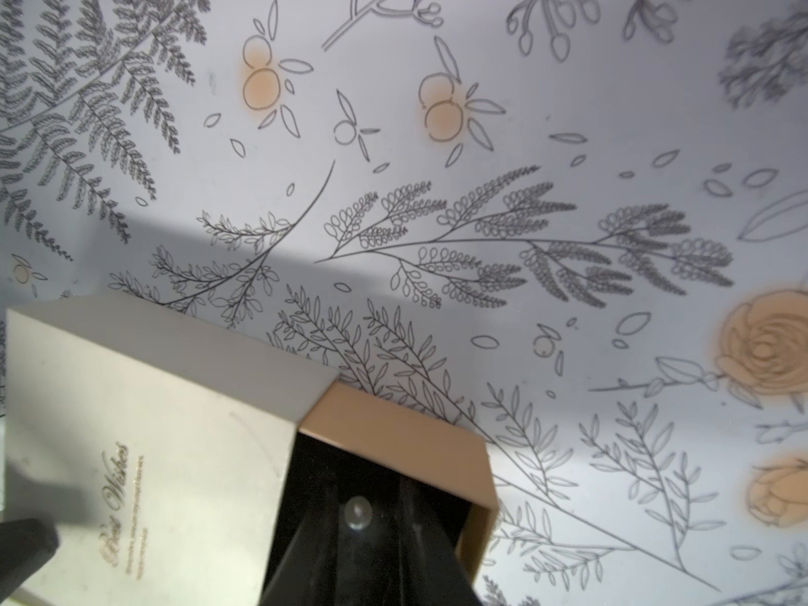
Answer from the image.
### To get my fingers lined up with the cream drawer-style jewelry box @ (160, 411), which way and how far do I move sideways in cm? Reply in plain English.
Compared with the fingertips, the cream drawer-style jewelry box sits off to the side by 5.5 centimetres to the left.

### How far forward must the end effector still travel before its fingertips draw level with the cream drawer-style jewelry box in cm? Reply in plain English.
In the pointing direction, the distance still to close between the jaws and the cream drawer-style jewelry box is 0.7 centimetres.

